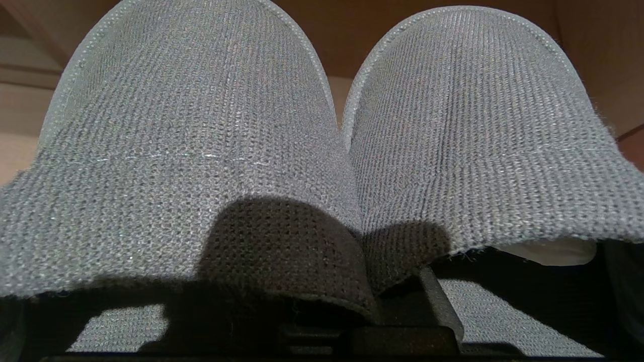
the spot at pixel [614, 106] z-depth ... 0.716 metres
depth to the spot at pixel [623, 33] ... 0.716 metres
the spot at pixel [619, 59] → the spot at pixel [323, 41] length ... 0.680 metres
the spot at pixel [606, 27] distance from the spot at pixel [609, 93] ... 0.167 metres
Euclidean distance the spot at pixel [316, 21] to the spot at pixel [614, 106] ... 0.729 metres
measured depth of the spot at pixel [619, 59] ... 0.717 metres
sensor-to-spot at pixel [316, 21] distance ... 0.848 metres
